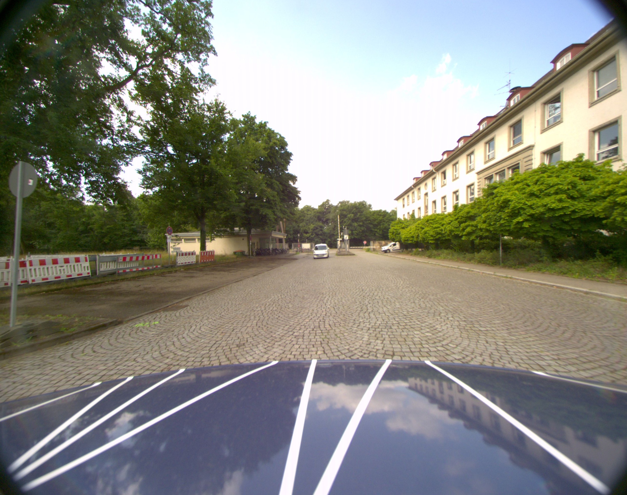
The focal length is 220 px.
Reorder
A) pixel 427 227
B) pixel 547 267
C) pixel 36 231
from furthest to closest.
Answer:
pixel 36 231
pixel 427 227
pixel 547 267

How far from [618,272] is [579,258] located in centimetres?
520

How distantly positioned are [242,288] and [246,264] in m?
12.2

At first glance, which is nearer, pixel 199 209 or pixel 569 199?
pixel 569 199

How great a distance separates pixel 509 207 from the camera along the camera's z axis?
10361mm

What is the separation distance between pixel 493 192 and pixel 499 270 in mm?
4268

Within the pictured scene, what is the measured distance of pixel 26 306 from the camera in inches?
266

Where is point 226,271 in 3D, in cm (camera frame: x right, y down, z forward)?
(-604, 149, 1499)

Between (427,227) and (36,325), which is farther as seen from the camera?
(427,227)

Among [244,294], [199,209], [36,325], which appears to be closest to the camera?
[36,325]

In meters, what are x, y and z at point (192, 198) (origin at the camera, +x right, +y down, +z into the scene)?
(-9.34, -3.97, 16.87)

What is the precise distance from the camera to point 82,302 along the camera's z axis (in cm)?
718

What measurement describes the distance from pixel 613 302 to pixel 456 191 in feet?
79.2

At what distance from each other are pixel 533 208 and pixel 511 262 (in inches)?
139

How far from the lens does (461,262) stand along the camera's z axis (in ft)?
54.3

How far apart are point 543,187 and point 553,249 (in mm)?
6272

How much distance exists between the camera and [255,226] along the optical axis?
27988mm

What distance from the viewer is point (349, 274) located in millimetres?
12414

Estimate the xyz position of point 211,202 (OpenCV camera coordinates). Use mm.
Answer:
(-9628, -4420, 20438)

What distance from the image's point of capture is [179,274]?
45.9 ft

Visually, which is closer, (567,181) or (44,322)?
(44,322)

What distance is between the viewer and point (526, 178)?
10.5 m

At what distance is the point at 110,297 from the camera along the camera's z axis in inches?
304
